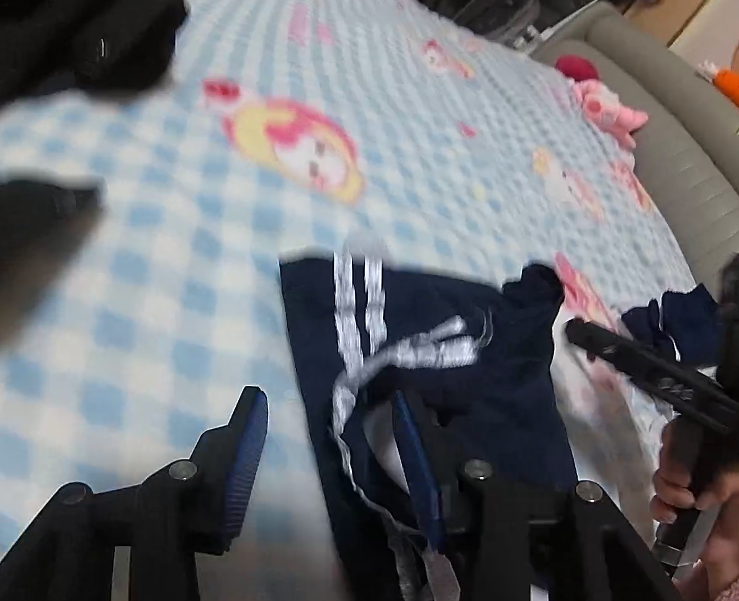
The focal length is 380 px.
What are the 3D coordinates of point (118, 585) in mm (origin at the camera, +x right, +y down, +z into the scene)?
(-72, 87, 72)

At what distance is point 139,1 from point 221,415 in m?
0.25

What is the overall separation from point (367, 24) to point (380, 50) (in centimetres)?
12.9

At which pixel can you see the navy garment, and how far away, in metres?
(435, 384), 0.154 metres

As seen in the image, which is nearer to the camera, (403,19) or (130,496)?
(130,496)

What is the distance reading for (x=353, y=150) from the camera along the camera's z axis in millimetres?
272

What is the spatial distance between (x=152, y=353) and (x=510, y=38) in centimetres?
166.3

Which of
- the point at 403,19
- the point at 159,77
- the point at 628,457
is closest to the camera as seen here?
the point at 159,77

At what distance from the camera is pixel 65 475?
0.08m

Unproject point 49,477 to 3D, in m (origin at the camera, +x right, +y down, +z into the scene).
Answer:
(-0.095, 0.055, 0.076)

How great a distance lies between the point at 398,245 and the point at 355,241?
31mm

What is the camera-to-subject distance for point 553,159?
22.32 inches

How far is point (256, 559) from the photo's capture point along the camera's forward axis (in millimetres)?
102

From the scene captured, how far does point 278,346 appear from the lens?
15.2 cm

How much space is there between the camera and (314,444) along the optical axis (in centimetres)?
13.6

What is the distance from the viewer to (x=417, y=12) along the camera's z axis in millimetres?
812

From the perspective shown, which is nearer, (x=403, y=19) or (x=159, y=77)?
(x=159, y=77)

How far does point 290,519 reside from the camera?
4.58 inches
